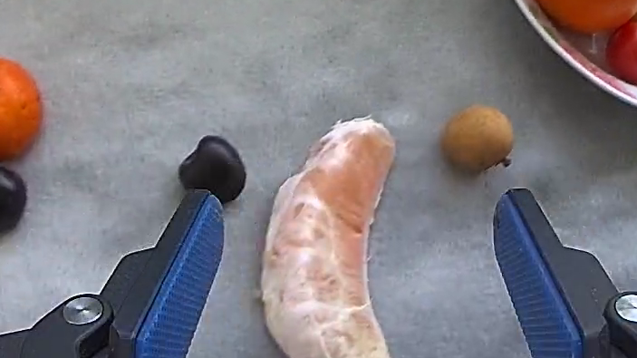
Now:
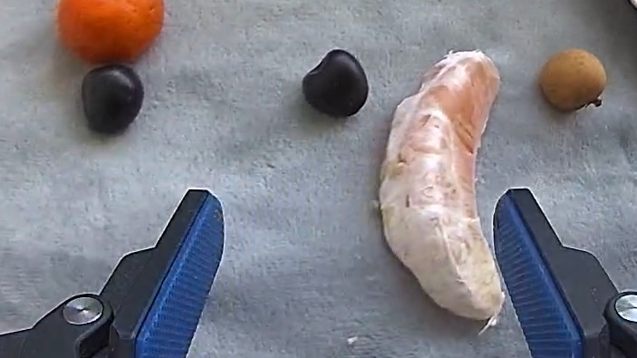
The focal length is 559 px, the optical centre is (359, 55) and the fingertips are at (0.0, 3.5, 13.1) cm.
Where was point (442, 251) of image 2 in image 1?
[316, 349]
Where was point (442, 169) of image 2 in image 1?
[317, 262]
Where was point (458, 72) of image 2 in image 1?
[339, 151]
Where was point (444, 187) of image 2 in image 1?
[319, 281]
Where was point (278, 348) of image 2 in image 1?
out of view
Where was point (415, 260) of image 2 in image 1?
[294, 354]
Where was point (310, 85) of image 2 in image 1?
[185, 175]
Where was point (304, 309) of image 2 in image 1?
out of view
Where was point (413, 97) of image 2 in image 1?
[295, 177]
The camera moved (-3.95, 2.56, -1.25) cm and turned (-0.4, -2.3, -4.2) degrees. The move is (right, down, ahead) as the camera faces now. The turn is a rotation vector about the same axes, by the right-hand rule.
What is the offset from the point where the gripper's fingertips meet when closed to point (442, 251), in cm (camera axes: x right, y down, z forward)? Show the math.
Match in image 1: (316, 349)
Lens distortion: too large to triangulate
Depth ~ 16.7 cm
Right of the camera ~ 2.6 cm
Down from the camera ~ 6.2 cm
From the fingertips = (right, down, depth) - fingertips = (2.6, 6.2, 16.7) - (0.0, 3.5, 13.1) = (2.6, 2.7, 3.6) cm
Between the fingers? no
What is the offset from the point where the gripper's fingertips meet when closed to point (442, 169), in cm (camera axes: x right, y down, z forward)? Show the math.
Match in image 1: (317, 262)
Lens distortion: small
Corrected for the turn = (317, 262) rotated by (0.4, 2.3, 4.2) degrees = (325, 254)
Parallax in x = 325 - 442 = -117 px
Pixels from centre = 325 - 359 = -34 px
Depth = (focal length * move right - pixels from centre * move ahead) / parallax = (559 * (-3.95) - (-34) * (-1.25)) / (-117) = (-2208.05 - 42.5) / (-117) = -2250.55 / (-117) = 19.2 cm
Right of the camera = (x - centre x) * depth / focal length = (442 - 359) * 19.2 / 559 = 2.9 cm
Down from the camera = (y - centre y) * depth / focal length = (169 - 55) * 19.2 / 559 = 3.9 cm
From the fingertips = (right, down, depth) - fingertips = (2.9, 3.9, 19.2) - (0.0, 3.5, 13.1) = (2.9, 0.4, 6.1) cm
Between the fingers? no
